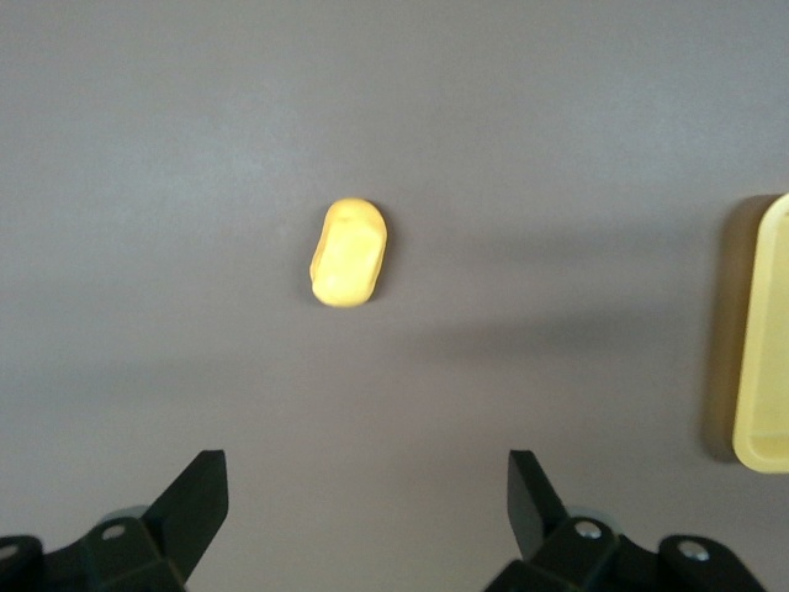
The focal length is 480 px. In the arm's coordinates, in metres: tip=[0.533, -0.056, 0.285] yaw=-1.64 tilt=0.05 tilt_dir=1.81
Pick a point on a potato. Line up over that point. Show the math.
Potato: pixel (348, 254)
Where the gripper would land: (401, 336)
Error right in the picture ≈ -0.039 m
Error up in the picture ≈ 0.076 m
Picture right, in the arm's axes = (cos(yaw), sin(yaw)) = (cos(-1.64), sin(-1.64)) = (-0.069, -0.998)
Picture up, in the arm's axes = (-sin(yaw), cos(yaw)) = (0.998, -0.069)
Move = error right × picture right + error up × picture up = -0.039 × (-0.069, -0.998) + 0.076 × (0.998, -0.069) = (0.079, 0.034) m
Goal = tip + move = (0.533, -0.056) + (0.079, 0.034) = (0.612, -0.022) m
Distance to move = √(0.079² + 0.034²) = 0.086 m
Already lined up (within 0.02 m)? 0.086 ≥ 0.02, so no
